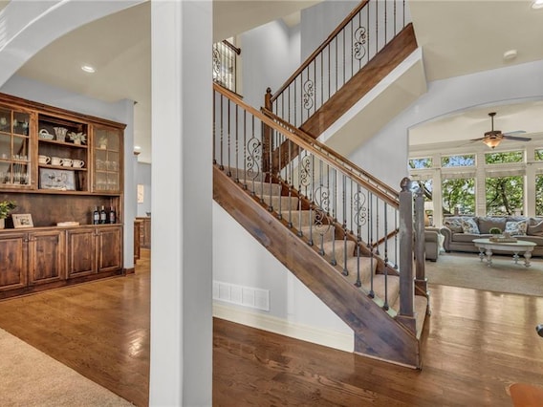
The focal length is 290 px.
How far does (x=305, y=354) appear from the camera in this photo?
7.27 ft

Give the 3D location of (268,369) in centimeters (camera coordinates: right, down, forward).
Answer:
(-2, 118, 204)

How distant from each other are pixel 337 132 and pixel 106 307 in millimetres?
3651

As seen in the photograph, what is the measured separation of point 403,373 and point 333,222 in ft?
5.31

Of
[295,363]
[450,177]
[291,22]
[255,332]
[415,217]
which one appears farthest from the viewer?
[450,177]

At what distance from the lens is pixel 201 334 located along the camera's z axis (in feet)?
4.21

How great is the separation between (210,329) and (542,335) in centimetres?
139

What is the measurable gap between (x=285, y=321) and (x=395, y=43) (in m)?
3.58

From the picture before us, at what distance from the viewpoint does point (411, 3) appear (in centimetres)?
276

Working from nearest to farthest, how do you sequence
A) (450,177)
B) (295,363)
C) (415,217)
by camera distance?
(295,363) < (415,217) < (450,177)

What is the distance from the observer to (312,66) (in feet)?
16.4

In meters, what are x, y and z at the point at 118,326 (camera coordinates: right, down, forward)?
(-1.46, 1.17, 2.78)

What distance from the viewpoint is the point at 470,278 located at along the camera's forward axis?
4.54 meters

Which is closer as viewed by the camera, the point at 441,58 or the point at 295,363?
the point at 295,363

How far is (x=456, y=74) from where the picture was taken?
4.07m

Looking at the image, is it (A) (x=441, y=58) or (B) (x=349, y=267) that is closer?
(B) (x=349, y=267)

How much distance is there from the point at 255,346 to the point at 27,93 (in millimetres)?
4415

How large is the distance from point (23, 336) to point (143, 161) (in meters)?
7.76

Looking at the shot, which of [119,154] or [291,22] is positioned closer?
[119,154]

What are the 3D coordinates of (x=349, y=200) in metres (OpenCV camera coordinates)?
(1.33, -0.06, 4.84)

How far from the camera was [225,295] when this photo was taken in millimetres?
2989

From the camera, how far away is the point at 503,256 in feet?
20.9

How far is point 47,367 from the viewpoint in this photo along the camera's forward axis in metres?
2.08
